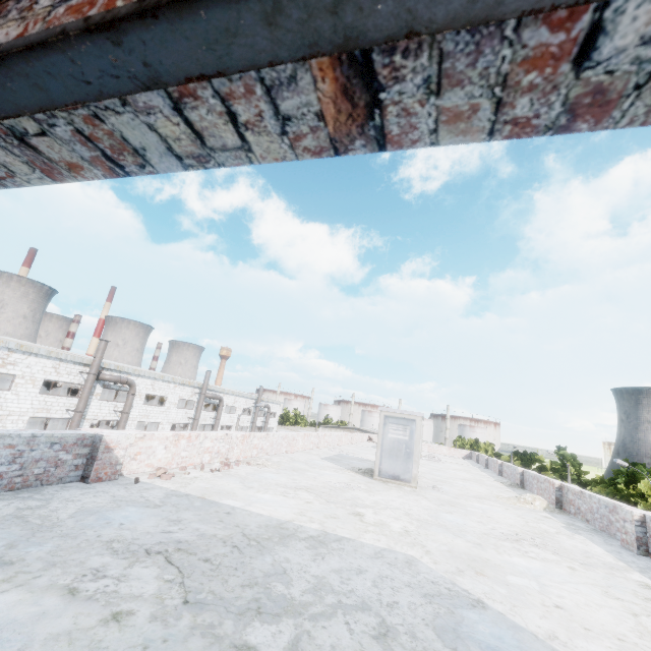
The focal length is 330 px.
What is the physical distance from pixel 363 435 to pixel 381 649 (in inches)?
1140

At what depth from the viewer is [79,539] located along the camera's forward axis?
3.57m

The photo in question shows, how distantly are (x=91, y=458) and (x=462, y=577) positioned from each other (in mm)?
6070

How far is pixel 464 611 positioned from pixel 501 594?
2.94ft

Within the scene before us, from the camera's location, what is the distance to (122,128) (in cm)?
69

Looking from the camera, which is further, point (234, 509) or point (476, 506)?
point (476, 506)

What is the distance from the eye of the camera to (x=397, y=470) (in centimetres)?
1045

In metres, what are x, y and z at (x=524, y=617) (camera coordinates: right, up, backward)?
(2.10, -3.08, -3.43)

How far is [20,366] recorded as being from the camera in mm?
21078

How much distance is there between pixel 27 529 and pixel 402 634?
407 cm

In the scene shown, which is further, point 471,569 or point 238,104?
point 471,569

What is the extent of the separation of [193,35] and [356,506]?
7.78 m

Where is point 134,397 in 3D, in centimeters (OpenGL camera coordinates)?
(-1726, -649, -2945)

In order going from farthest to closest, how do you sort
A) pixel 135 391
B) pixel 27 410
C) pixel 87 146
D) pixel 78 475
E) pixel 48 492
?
1. pixel 135 391
2. pixel 27 410
3. pixel 78 475
4. pixel 48 492
5. pixel 87 146

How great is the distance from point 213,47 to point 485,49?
1.27 ft

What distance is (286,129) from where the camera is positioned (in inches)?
24.8

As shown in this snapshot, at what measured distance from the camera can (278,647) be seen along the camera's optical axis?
95.7 inches

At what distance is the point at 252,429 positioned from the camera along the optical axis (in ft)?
157

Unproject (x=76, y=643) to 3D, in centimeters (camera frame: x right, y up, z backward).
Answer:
(-166, -212, -217)

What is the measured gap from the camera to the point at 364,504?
23.6ft

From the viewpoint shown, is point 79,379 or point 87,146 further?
point 79,379

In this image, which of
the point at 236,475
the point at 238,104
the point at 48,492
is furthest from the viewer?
the point at 236,475

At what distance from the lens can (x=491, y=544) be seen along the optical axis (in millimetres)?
5758
